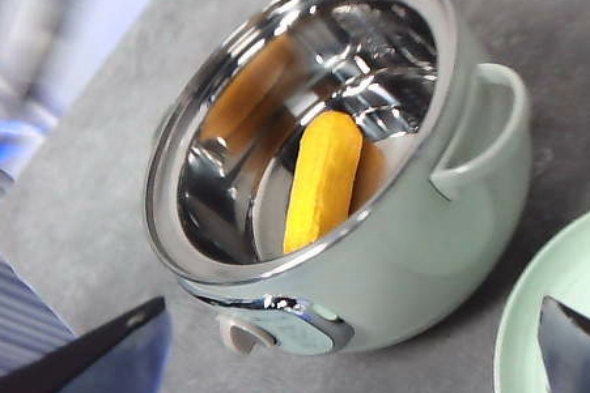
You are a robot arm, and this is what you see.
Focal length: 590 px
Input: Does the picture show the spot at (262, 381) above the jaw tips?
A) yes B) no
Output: B) no
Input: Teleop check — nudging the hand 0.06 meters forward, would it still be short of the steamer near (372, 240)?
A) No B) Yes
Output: B) Yes
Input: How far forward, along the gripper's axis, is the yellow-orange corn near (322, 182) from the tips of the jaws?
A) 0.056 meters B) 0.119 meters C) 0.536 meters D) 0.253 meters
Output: D) 0.253 meters
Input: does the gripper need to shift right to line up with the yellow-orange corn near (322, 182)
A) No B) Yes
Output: A) No
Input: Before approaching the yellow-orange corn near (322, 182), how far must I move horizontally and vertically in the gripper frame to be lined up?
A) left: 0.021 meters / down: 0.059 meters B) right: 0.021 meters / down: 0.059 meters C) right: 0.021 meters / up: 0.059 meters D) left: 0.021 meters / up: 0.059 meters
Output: A) left: 0.021 meters / down: 0.059 meters
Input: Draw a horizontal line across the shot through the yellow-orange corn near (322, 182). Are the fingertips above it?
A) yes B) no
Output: B) no
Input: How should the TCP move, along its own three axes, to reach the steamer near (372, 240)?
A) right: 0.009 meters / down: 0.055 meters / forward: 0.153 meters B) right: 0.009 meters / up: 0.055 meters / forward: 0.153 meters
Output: A) right: 0.009 meters / down: 0.055 meters / forward: 0.153 meters
